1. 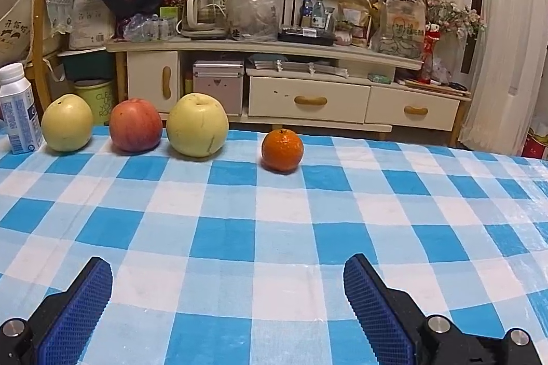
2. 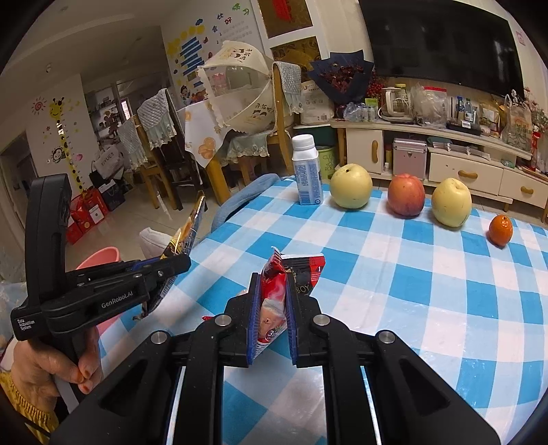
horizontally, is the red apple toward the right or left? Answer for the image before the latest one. left
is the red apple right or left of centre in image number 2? right
